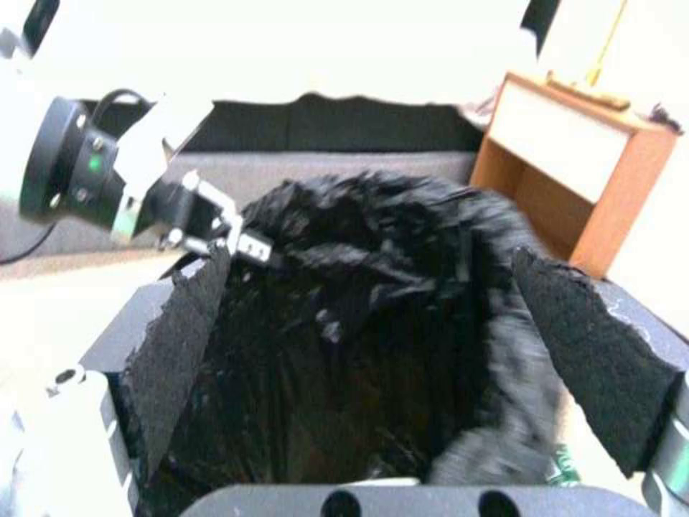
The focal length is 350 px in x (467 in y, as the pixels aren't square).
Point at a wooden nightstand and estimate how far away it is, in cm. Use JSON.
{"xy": [578, 162], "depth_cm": 93.8}
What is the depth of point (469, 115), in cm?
115.1
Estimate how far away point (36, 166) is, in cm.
21.6
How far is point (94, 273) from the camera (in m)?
0.753
